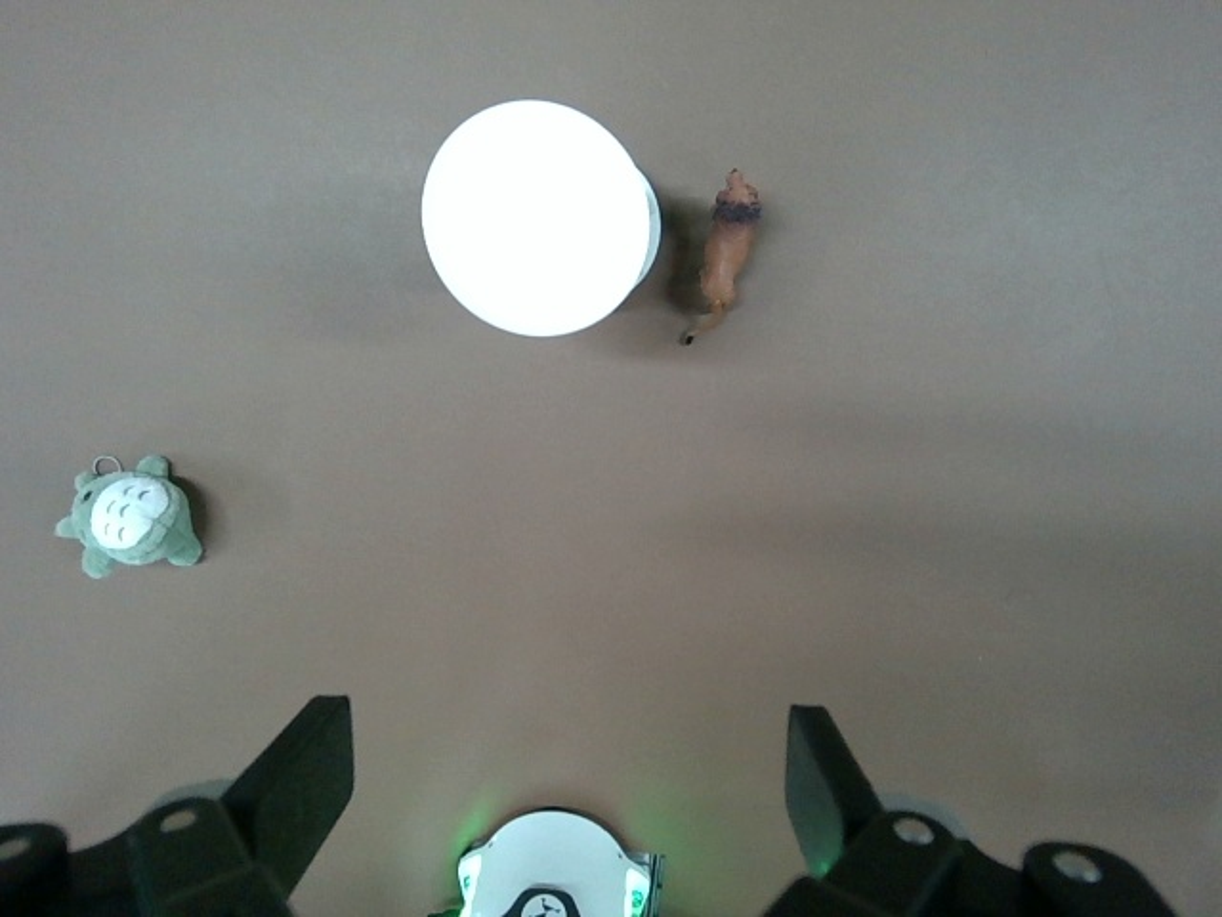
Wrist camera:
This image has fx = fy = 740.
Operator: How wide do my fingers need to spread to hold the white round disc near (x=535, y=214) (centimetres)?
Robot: 11.6 cm or so.
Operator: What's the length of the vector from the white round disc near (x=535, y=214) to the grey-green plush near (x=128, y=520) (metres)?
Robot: Approximately 0.454 m.
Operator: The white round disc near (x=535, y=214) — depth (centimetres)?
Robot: The depth is 36.8 cm.
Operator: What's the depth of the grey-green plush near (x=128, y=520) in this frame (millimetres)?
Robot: The grey-green plush near (x=128, y=520) sits about 595 mm away.
